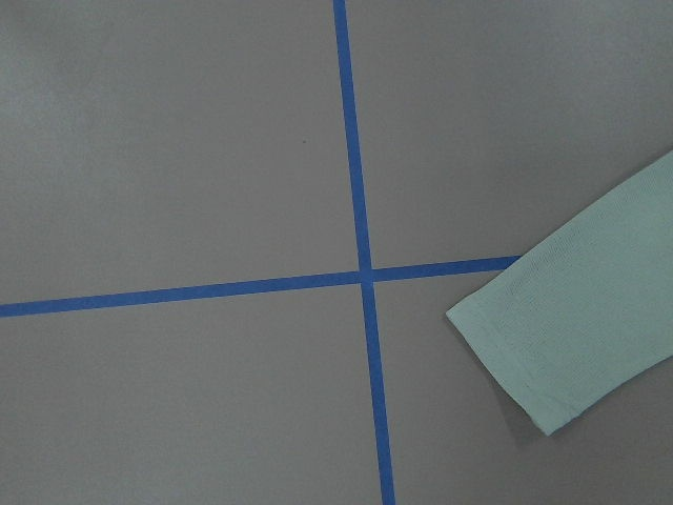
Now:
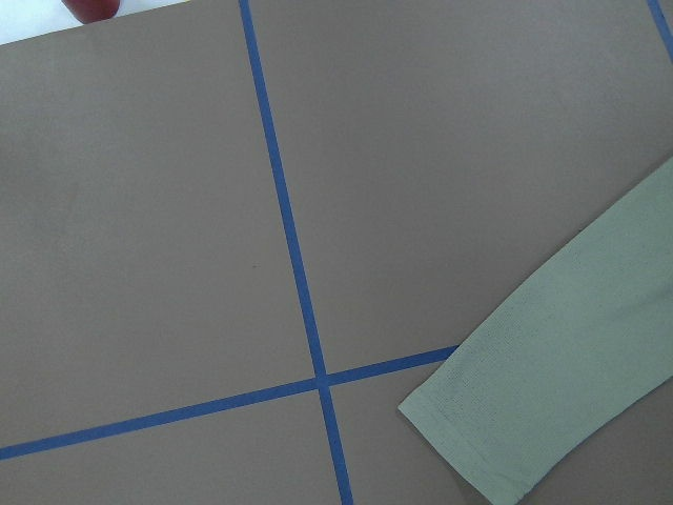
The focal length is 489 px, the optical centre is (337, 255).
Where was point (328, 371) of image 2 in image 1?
[374, 266]
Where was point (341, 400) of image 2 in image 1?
[384, 298]
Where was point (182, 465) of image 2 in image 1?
[205, 345]
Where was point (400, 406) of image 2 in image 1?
[448, 312]
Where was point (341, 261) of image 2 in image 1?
[402, 147]
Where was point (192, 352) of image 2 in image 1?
[227, 227]
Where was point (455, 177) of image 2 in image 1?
[544, 68]
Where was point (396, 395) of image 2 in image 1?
[446, 300]
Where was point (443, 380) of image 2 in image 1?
[499, 290]
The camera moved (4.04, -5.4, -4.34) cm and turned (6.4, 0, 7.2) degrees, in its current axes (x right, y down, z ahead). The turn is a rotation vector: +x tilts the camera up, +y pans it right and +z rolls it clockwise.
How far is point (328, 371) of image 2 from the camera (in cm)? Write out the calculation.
Match in image 1: (374, 266)
Lens distortion: small
Corrected for the turn = (374, 266) rotated by (-6.4, 0, -7.2) degrees = (379, 316)
Disparity in y = 316 - 371 = -55 px
Pixels from centre = 316 - 255 = 61 px
Depth = (focal length * move down - pixels from centre * move ahead) / disparity = (489 * (-5.4) - 61 * (-4.34)) / (-55) = (-2640.6 - (-264.74)) / (-55) = -2375.86 / (-55) = 43.2 cm
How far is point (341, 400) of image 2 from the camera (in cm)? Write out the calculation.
Match in image 1: (384, 298)
Lens distortion: small
Corrected for the turn = (384, 298) rotated by (-6.4, 0, -7.2) degrees = (393, 347)
Disparity in y = 347 - 400 = -53 px
Pixels from centre = 347 - 255 = 92 px
Depth = (focal length * move down - pixels from centre * move ahead) / disparity = (489 * (-5.4) - 92 * (-4.34)) / (-53) = (-2640.6 - (-399.28)) / (-53) = -2241.32 / (-53) = 42.3 cm
